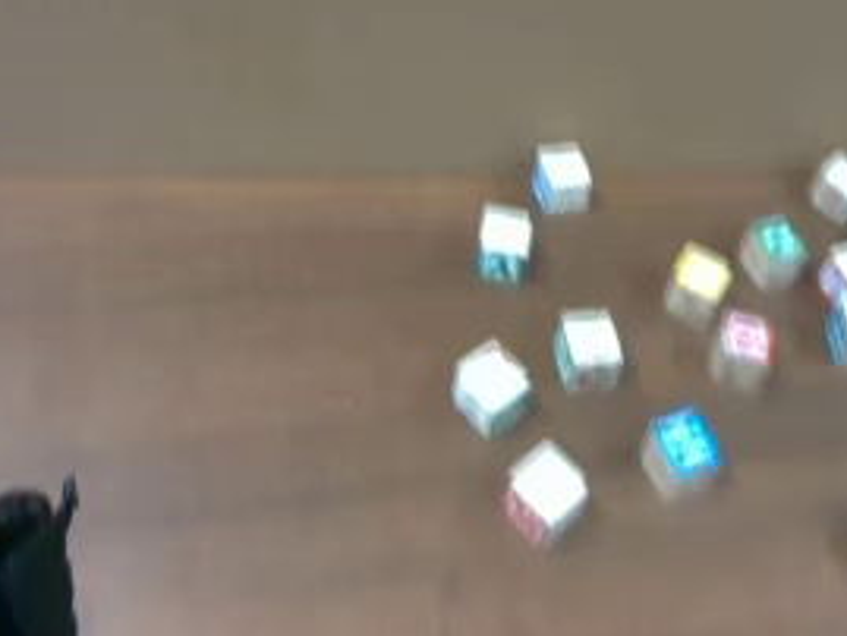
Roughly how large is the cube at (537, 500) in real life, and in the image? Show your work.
Actual size ≈ 4.5 cm
Endpoints: (513, 525), (575, 463)
Apparent size = √((575 - 513)² + (525 - 463)²) = 88 px
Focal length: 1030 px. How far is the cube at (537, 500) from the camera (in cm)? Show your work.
Distance from the camera = focal length · actual size / apparent size = 1030 · 4.5 / 88 = 52.7 cm
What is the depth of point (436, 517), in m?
0.531
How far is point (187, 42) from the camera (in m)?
0.594
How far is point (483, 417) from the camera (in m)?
0.564
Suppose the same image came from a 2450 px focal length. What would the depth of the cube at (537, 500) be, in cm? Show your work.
Distance from the camera = focal length · actual size / apparent size = 2450 · 4.5 / 88 = 125.3 cm
